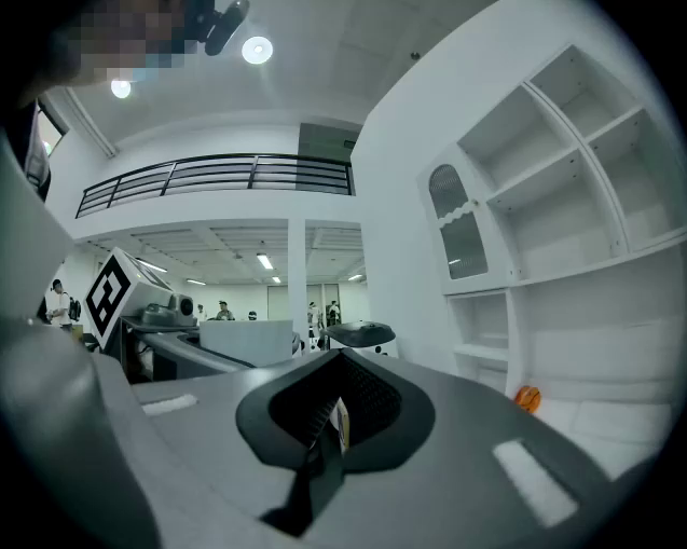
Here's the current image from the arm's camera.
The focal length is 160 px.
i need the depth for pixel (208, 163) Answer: around 6.0 ft
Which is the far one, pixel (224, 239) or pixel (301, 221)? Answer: pixel (224, 239)
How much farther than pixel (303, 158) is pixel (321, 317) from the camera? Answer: around 11.4 ft
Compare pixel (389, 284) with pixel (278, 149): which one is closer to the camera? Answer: pixel (389, 284)
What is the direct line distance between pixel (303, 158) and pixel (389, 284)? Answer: around 7.8 ft
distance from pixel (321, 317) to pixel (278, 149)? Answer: around 16.7 ft
